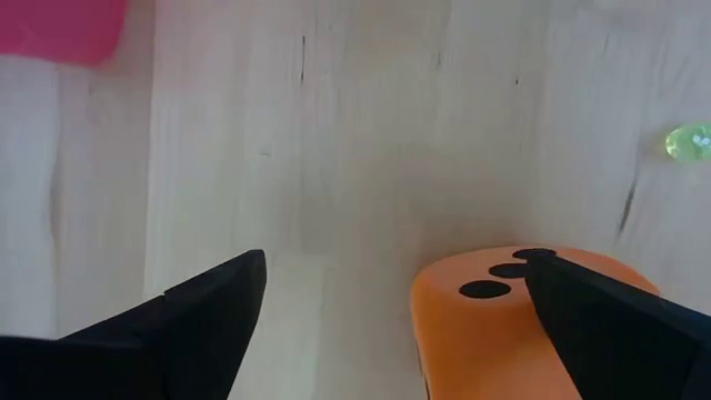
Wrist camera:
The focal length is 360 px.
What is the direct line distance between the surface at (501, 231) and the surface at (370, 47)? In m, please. 0.110 metres
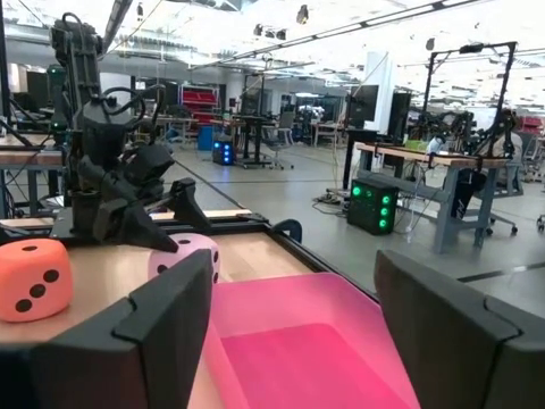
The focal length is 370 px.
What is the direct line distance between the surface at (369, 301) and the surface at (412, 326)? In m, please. 0.384 metres
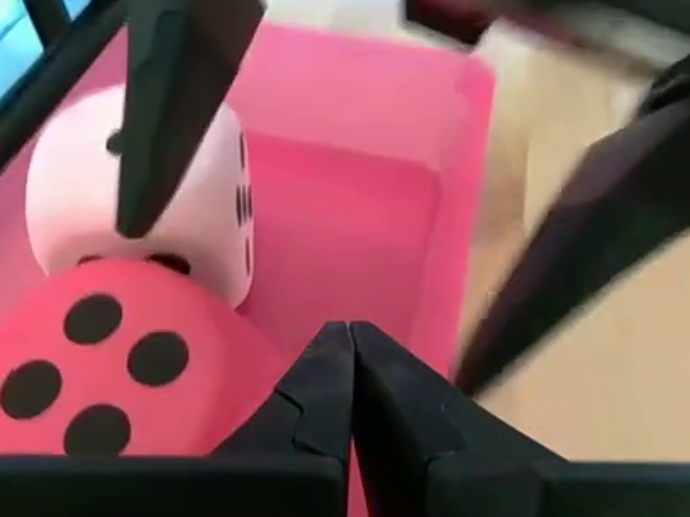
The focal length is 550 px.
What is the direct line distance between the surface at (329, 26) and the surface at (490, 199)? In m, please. 0.177 metres
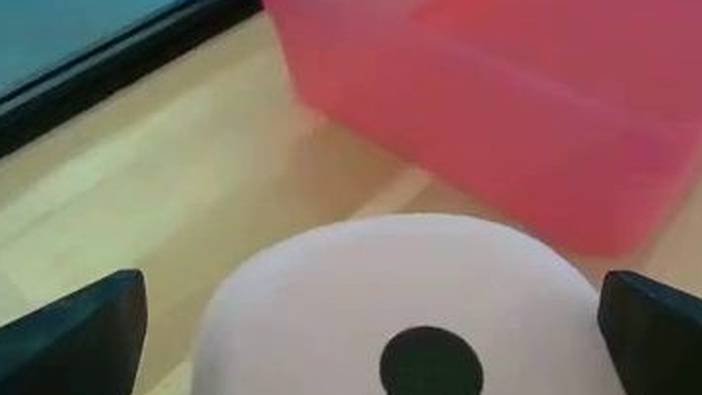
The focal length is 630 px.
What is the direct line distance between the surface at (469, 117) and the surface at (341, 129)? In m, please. 0.074 metres
